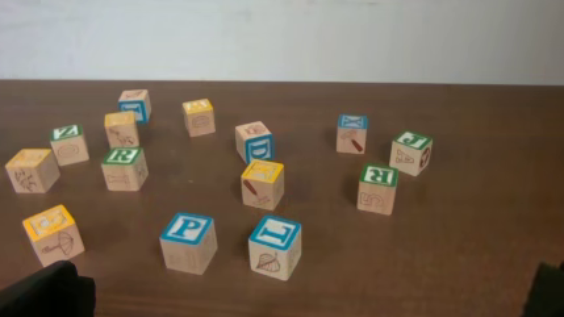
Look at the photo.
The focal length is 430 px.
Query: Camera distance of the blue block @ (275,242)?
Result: Close to 303 millimeters.
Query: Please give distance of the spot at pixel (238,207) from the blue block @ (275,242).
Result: Looks like 94 millimeters.
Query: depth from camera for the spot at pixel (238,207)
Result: That's 390 millimeters.
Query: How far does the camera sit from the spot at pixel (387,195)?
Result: Somewhere near 366 millimeters.
